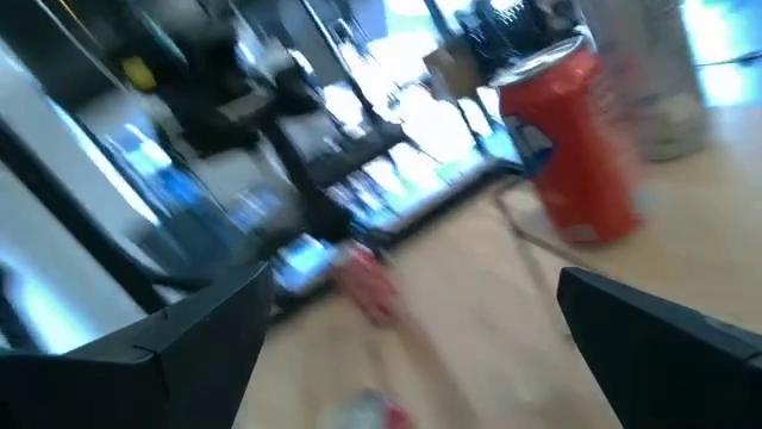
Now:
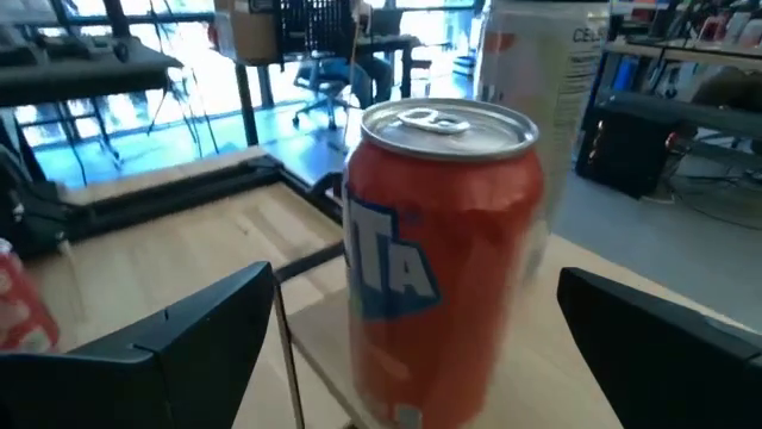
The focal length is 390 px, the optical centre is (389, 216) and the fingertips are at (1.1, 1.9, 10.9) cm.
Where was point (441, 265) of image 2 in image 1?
[550, 128]
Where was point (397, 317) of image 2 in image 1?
[543, 166]
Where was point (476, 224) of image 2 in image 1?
[558, 102]
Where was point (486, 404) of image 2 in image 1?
[647, 222]
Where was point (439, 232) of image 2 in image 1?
[542, 112]
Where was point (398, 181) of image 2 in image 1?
[517, 100]
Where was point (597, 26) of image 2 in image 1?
out of view
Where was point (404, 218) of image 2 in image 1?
[522, 113]
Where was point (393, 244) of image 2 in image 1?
[523, 128]
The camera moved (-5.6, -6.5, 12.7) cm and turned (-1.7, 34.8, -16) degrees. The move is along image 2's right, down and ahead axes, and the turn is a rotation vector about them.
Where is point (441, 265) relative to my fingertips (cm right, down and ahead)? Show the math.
Match in image 1: (550, 128)
Lens distortion: small
With the camera's turn undone = (550, 128) rotated by (1.7, -34.8, 16) degrees = (325, 135)
Shift in y = 135 - 265 = -130 px
Pixels from centre = 135 - 216 = -81 px
Depth = (focal length * move down - pixels from centre * move ahead) / shift = (390 * (-6.5) - (-81) * 12.7) / (-130) = (-2535 - (-1028.7)) / (-130) = -1506.3 / (-130) = 11.6 cm
Right of the camera = (x - centre x) * depth / focal length = (441 - 389) * 11.6 / 390 = 1.5 cm
Down from the camera = (y - centre y) * depth / focal length = (265 - 216) * 11.6 / 390 = 1.5 cm
Offset = (right, down, depth) - fingertips = (1.5, 1.5, 11.6) - (1.1, 1.9, 10.9) = (0.4, -0.4, 0.7) cm
Between the fingers? maybe
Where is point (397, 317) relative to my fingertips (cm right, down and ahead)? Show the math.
Match in image 1: (543, 166)
Lens distortion: small
With the camera's turn undone = (543, 166) rotated by (1.7, -34.8, 16) degrees = (309, 166)
Shift in y = 166 - 317 = -151 px
Pixels from centre = 166 - 216 = -50 px
Depth = (focal length * move down - pixels from centre * move ahead) / shift = (390 * (-6.5) - (-50) * 12.7) / (-151) = (-2535 - (-635)) / (-151) = -1900 / (-151) = 12.6 cm
Right of the camera = (x - centre x) * depth / focal length = (397 - 389) * 12.6 / 390 = 0.3 cm
Down from the camera = (y - centre y) * depth / focal length = (317 - 216) * 12.6 / 390 = 3.3 cm
Offset = (right, down, depth) - fingertips = (0.3, 3.3, 12.6) - (1.1, 1.9, 10.9) = (-0.8, 1.4, 1.7) cm
Between the fingers? no
